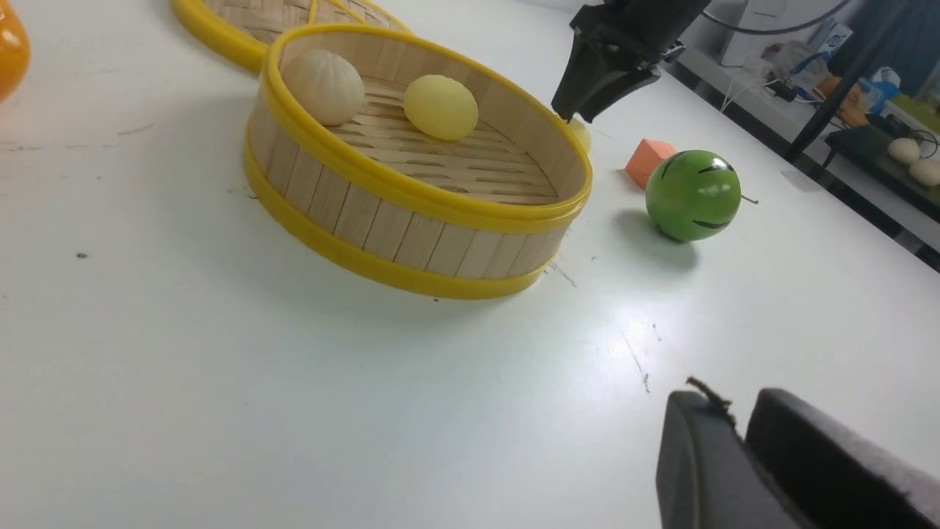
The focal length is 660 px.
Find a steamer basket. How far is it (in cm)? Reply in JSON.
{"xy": [438, 215], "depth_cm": 35.4}
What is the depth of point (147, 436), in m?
0.254
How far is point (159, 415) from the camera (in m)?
0.262
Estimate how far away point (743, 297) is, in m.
0.562
